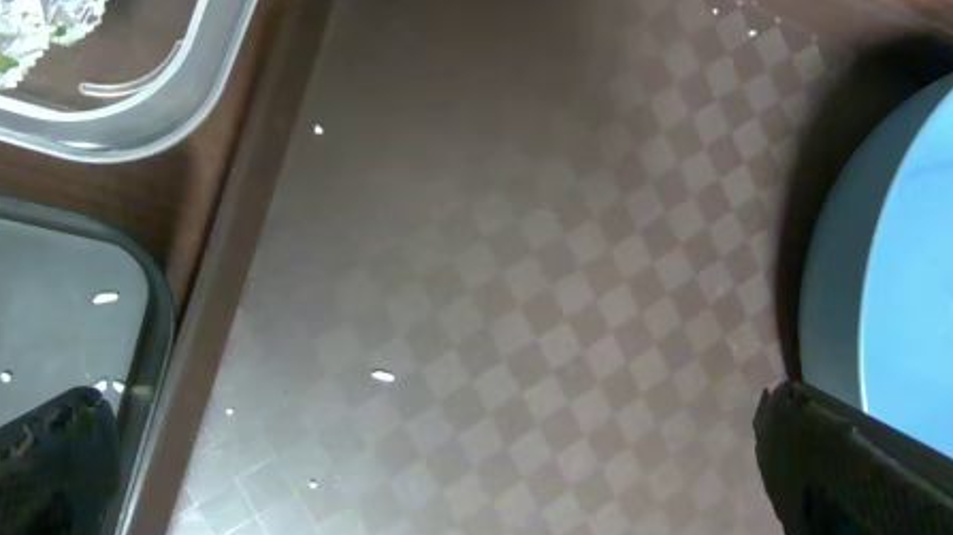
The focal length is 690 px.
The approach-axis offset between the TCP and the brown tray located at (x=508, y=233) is 12 centimeters.
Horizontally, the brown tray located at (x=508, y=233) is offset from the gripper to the right.
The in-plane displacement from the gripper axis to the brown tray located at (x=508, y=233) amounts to 3 centimeters right and 4 centimeters down.
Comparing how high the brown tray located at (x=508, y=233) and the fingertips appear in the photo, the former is higher.
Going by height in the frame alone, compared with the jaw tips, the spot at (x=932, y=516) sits lower.
